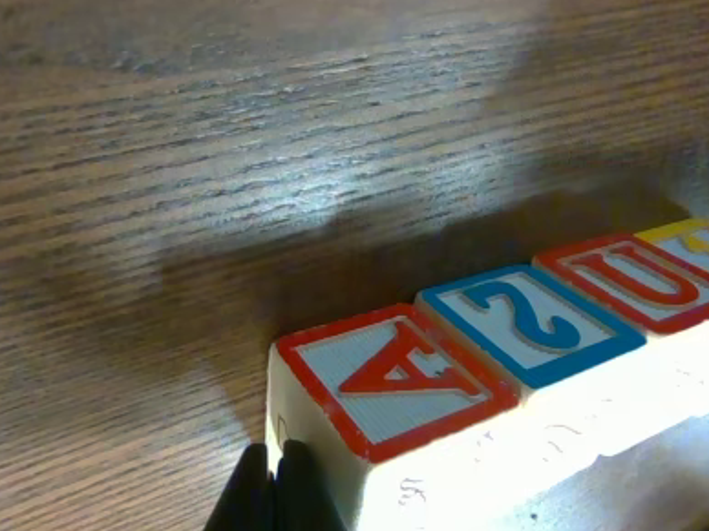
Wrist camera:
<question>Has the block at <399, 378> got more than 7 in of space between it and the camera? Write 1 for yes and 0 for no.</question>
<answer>0</answer>
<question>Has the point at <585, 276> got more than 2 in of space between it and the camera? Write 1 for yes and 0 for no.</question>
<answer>1</answer>
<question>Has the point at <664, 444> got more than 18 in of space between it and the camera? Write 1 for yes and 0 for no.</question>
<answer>0</answer>
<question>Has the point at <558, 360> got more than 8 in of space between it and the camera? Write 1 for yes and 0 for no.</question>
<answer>0</answer>
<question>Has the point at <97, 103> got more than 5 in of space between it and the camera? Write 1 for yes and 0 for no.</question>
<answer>0</answer>
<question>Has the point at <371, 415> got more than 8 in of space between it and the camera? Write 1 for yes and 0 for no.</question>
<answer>0</answer>
